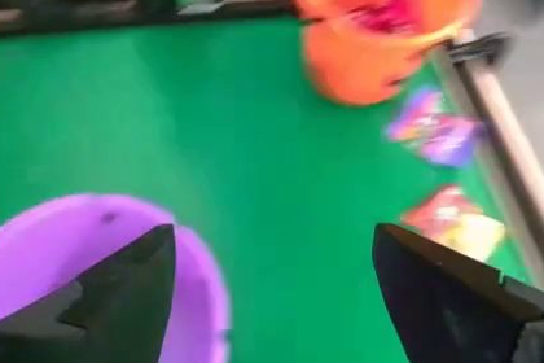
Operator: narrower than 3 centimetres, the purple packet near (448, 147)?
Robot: Nope.
